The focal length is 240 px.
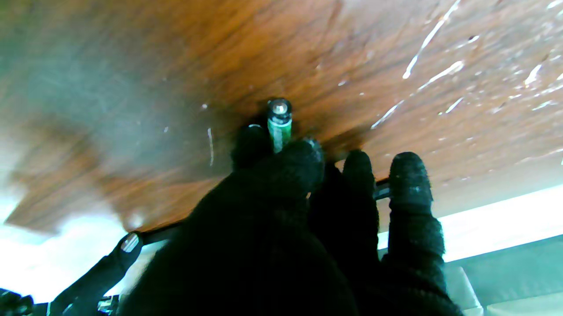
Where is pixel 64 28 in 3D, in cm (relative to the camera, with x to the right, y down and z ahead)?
(-6.0, -3.5, 6.5)

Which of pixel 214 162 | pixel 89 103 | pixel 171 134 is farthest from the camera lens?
pixel 214 162

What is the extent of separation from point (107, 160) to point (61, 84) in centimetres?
4.9

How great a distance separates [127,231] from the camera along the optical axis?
0.211 m

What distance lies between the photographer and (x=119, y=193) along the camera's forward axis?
14.9 centimetres

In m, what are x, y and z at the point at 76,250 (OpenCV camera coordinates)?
(-0.203, 0.094, 0.233)

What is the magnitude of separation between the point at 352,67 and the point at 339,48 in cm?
1.2

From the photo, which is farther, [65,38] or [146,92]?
[146,92]

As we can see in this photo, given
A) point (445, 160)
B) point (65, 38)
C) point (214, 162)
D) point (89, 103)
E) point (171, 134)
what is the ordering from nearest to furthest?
point (65, 38) < point (89, 103) < point (171, 134) < point (214, 162) < point (445, 160)

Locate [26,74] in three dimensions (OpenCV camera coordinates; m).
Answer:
(-0.081, -0.025, 0.074)

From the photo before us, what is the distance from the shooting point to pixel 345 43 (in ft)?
0.277

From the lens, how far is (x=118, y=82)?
0.082 metres

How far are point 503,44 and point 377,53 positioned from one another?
0.185 ft

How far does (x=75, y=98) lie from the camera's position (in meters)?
0.084

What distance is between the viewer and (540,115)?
158 mm

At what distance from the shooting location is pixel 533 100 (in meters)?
0.139

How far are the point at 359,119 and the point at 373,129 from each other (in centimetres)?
1.7

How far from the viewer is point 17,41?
65 millimetres

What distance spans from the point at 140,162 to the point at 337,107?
10.3cm

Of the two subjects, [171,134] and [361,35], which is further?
[171,134]

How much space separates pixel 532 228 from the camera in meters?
0.409

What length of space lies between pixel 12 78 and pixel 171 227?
175mm

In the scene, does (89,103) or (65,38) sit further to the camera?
(89,103)
